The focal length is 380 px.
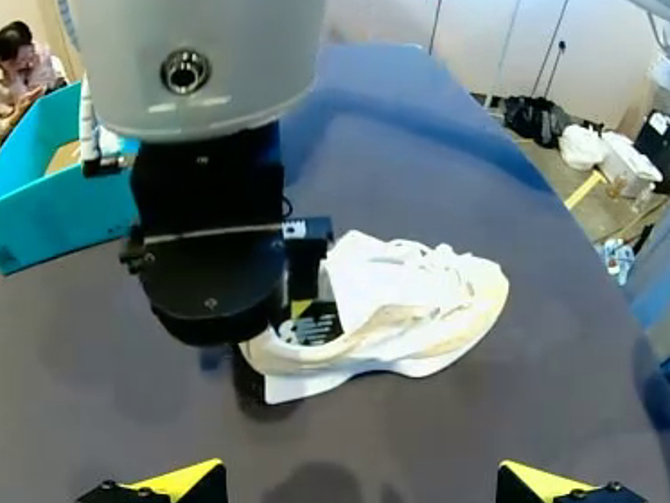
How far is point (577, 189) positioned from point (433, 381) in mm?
2098

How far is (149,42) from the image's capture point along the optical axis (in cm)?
9.0

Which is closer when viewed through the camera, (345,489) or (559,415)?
(345,489)

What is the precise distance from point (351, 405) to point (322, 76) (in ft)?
2.436

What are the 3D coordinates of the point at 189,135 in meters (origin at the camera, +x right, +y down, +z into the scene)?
(-0.050, -0.041, 0.120)

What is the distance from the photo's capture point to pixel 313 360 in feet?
0.965

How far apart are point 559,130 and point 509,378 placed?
2304mm

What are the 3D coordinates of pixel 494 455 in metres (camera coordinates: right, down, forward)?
(0.156, 0.195, 0.308)

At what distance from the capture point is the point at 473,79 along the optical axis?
2.201 m

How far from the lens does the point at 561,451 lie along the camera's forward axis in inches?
11.97

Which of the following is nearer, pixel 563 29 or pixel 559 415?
pixel 559 415

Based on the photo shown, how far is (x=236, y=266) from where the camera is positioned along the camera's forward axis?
0.161m

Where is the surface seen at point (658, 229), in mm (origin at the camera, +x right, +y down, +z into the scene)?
(749, -97, 657)

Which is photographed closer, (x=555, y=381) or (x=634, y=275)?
(x=555, y=381)

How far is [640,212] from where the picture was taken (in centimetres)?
186.7

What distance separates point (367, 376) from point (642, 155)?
255.9 cm

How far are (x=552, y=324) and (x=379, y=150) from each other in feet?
1.260

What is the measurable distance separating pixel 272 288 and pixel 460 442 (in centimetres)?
27.5

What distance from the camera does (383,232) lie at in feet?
1.623

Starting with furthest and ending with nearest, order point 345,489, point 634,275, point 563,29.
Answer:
point 563,29, point 634,275, point 345,489

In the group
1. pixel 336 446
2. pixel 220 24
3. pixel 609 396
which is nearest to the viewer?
pixel 220 24

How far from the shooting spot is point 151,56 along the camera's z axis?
0.094 metres

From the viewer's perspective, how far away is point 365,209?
52.2 centimetres
